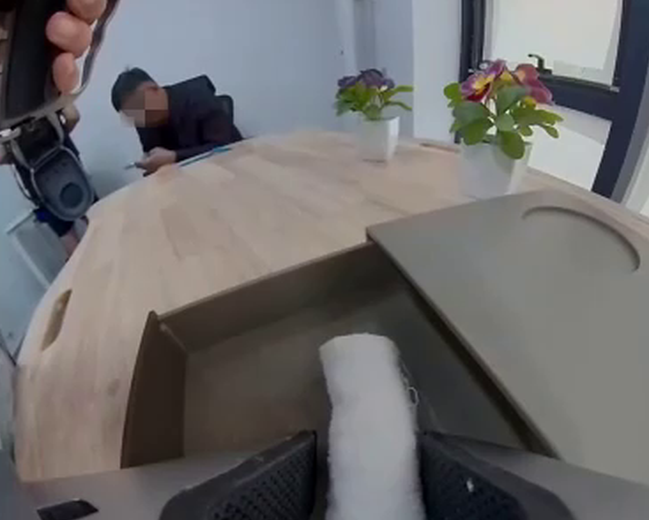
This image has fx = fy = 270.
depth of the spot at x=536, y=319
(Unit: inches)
3.3 inches
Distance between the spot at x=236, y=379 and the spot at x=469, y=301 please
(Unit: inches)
5.0 inches
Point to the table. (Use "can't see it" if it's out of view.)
x=221, y=207
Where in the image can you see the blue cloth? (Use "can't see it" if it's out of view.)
can't see it
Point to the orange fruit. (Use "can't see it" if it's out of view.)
can't see it
